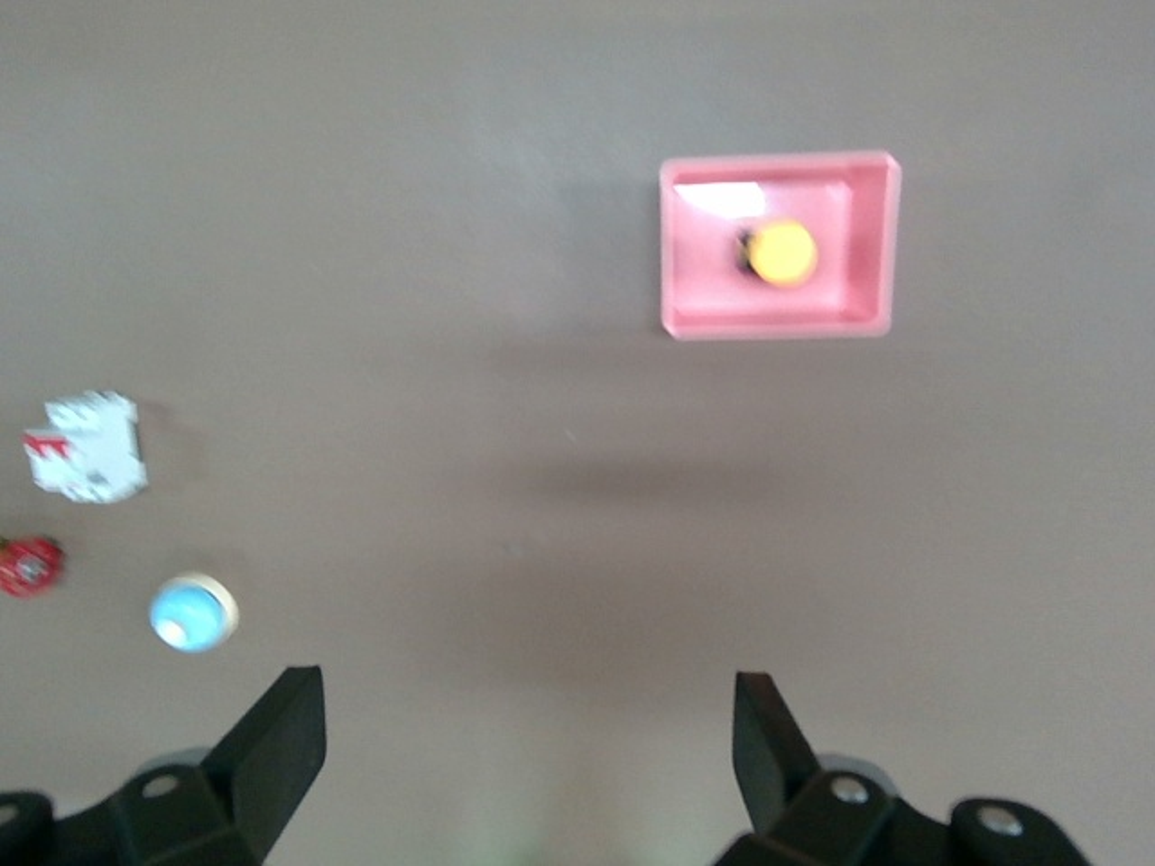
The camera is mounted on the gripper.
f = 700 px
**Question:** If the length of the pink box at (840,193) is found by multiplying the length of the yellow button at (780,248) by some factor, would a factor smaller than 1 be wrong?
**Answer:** yes

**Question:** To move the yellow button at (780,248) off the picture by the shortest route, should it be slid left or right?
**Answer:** right

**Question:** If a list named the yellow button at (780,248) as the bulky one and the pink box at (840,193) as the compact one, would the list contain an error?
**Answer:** yes

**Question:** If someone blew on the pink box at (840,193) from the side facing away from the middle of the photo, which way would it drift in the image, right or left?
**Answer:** left

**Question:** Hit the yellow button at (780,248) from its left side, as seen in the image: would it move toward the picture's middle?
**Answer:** no

